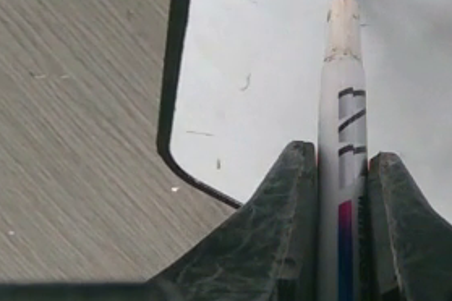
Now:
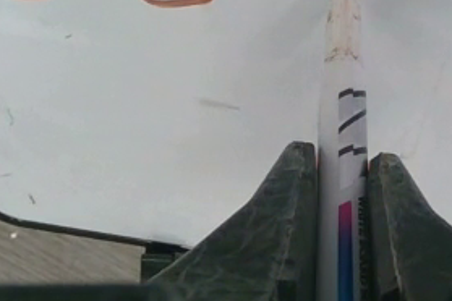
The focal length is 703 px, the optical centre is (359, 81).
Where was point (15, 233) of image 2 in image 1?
[177, 188]
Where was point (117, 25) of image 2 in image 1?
[421, 29]
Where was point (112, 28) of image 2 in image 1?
[414, 30]
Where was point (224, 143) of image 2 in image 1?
out of view
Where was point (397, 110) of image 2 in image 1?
out of view
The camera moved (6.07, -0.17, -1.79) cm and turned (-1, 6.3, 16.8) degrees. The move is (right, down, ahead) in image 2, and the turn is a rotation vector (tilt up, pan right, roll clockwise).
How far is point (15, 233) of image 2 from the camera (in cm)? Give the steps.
In image 1: (177, 188)
Lens distortion: small
Without the rotation = (177, 188) rotated by (1, -6.3, -16.8) degrees = (132, 240)
Disparity in x = 132 - 15 = 117 px
Pixels from centre = 132 - 359 = -227 px
Depth = (focal length · move right - pixels from centre · move ahead) / disparity = (703 · 6.07 - (-227) · (-1.79)) / 117 = (4267.21 - 406.33) / 117 = 3860.88 / 117 = 33.0 cm
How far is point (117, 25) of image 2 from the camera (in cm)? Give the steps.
In image 1: (421, 29)
Lens distortion: small
Without the rotation = (421, 29) rotated by (1, -6.3, -16.8) degrees = (325, 13)
Disparity in x = 325 - 117 = 208 px
Pixels from centre = 325 - 359 = -34 px
Depth = (focal length · move right - pixels from centre · move ahead) / disparity = (703 · 6.07 - (-34) · (-1.79)) / 208 = (4267.21 - 60.86) / 208 = 4206.35 / 208 = 20.2 cm
